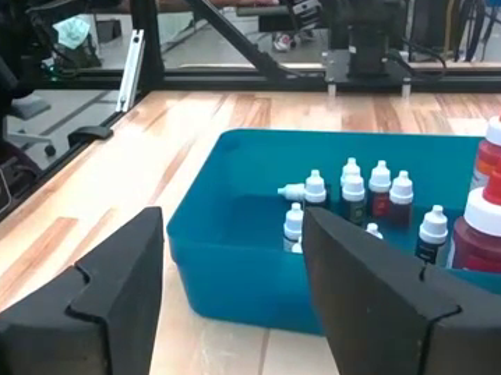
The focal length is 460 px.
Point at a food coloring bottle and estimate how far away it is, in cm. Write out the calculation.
Location: (490, 240)
Edges: (488, 271), (495, 165)
Size in the image = √((495 − 488)² + (271 − 165)²) = 106 px
Physical size ≈ 5.6 cm
Depth = focal length × physical size ÷ size in the image = 460 × 5.6 ÷ 106 = 24.3 cm
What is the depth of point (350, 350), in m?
0.082
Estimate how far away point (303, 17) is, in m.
0.573
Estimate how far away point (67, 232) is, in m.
0.427
